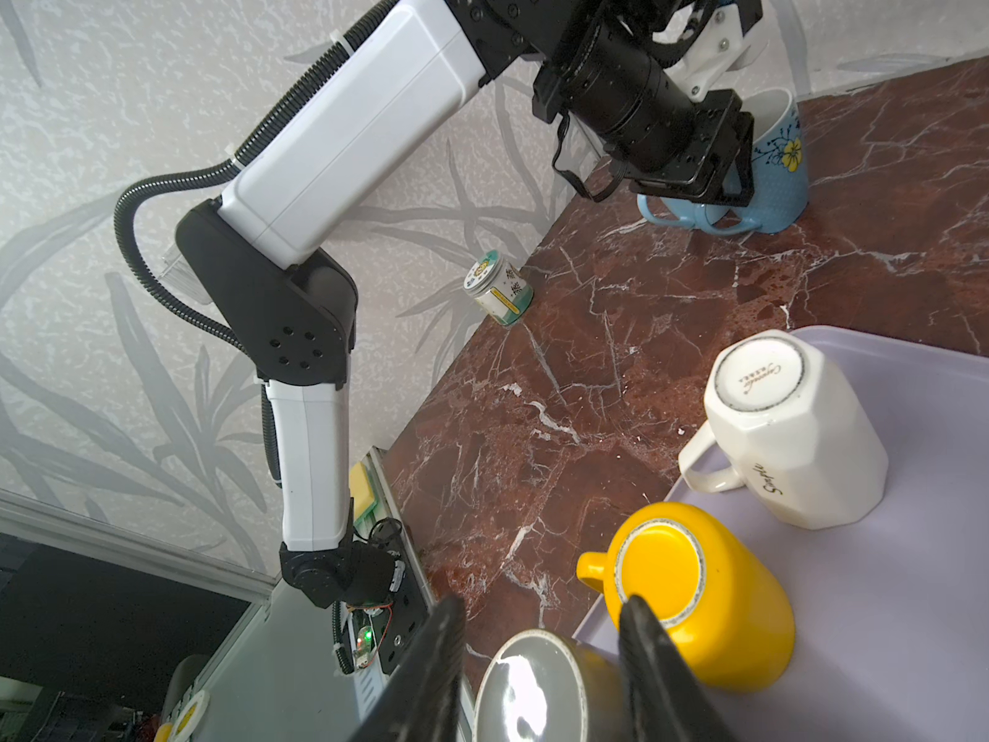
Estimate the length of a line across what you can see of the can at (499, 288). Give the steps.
Physical size ≈ 7.8 cm
Endpoints: (481, 306), (517, 271)
Size in the image = √((517 - 481)² + (306 - 271)²) = 50 px
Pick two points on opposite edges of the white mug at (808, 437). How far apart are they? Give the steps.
Physical size ≈ 11.9 cm
Endpoints: (704, 397), (887, 468)
Size in the image = √((887 - 704)² + (468 - 397)²) = 196 px
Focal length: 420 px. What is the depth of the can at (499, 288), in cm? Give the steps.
Depth = focal length · physical size / size in the image = 420 · 7.8 / 50 = 65.5 cm
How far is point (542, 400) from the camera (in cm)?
53.4
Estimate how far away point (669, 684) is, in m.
0.07
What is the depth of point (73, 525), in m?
0.60
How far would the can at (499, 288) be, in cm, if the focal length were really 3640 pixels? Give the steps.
Depth = focal length · physical size / size in the image = 3640 · 7.8 / 50 = 567.8 cm
